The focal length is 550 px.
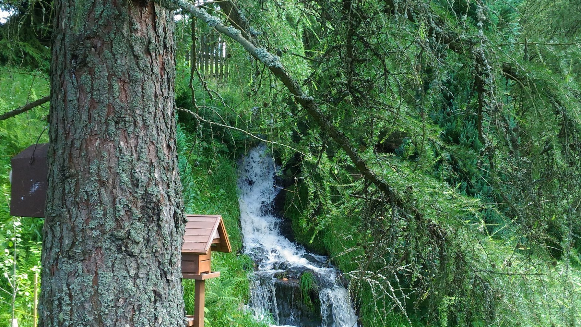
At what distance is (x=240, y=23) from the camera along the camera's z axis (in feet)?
7.96

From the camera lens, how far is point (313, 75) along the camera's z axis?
2521mm

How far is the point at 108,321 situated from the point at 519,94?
75.0 inches

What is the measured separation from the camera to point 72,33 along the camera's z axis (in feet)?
7.14

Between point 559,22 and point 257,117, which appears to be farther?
point 559,22

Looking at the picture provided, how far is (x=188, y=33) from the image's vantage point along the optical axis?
114 inches

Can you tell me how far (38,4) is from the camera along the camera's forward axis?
3.22 m

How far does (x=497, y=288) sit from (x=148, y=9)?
1918 mm

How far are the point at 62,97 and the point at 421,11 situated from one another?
1.50 meters

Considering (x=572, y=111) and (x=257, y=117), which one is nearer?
(x=572, y=111)

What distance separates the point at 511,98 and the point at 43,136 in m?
6.78

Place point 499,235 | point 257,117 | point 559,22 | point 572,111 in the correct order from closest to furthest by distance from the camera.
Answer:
point 572,111 < point 257,117 < point 499,235 < point 559,22

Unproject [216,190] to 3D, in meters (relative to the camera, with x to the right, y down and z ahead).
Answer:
(-1.43, 0.53, 10.47)

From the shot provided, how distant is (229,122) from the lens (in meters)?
9.92

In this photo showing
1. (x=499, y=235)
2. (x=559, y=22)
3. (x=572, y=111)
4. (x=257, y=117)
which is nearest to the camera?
(x=572, y=111)

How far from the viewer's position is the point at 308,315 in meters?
8.56

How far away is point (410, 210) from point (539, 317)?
27.9 inches

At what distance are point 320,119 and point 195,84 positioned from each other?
4941mm

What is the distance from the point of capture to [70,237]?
2095 millimetres

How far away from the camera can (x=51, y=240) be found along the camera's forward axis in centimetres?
215

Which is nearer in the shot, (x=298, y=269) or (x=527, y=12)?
(x=527, y=12)

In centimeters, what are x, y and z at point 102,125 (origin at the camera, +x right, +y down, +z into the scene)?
(-74, -15, 213)

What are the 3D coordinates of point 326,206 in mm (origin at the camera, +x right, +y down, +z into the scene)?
(191, 235, 2971)
